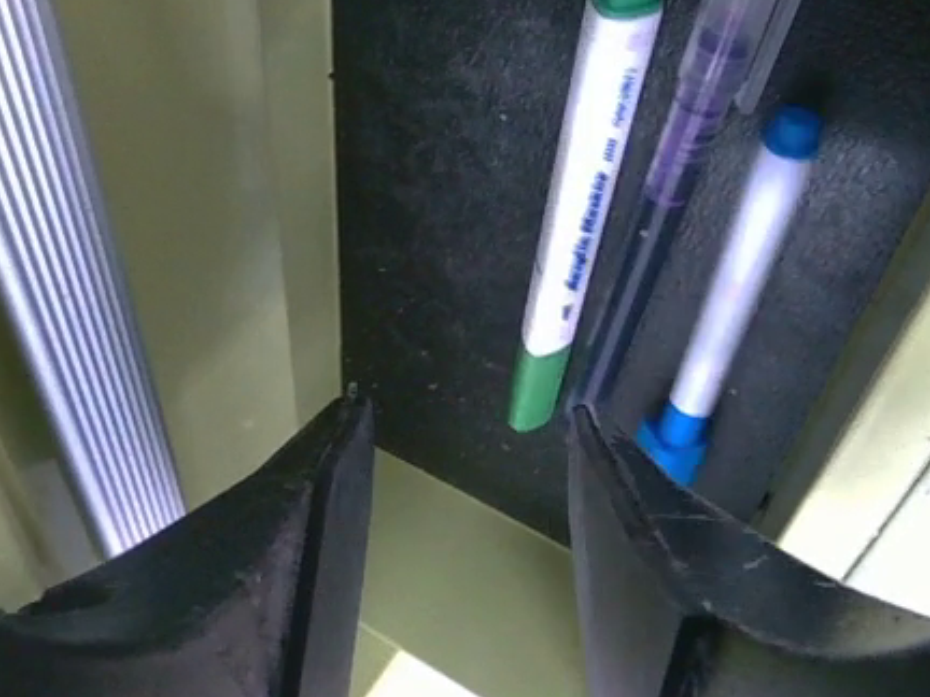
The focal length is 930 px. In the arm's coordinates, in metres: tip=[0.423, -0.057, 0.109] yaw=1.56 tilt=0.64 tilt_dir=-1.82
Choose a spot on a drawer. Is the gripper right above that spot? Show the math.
Drawer: pixel (440, 119)
Spot straight below the gripper: (641, 243)
Gap right in the picture ≈ -0.052 m
Gap up in the picture ≈ 0.009 m
Picture right, in the arm's axes = (cos(yaw), sin(yaw)) = (cos(1.56), sin(1.56)) = (0.011, 1.000)
Picture up, in the arm's axes = (-sin(yaw), cos(yaw)) = (-1.000, 0.011)
Move = gap right × picture right + gap up × picture up = -0.052 × (0.011, 1.000) + 0.009 × (-1.000, 0.011) = (-0.010, -0.052) m
Target = tip + move = (0.423, -0.057) + (-0.010, -0.052) = (0.413, -0.109) m
Distance to move = √((-0.010)² + (-0.052)²) = 0.053 m
Lined up (within 0.02 m)? 0.053 ≥ 0.02, so no
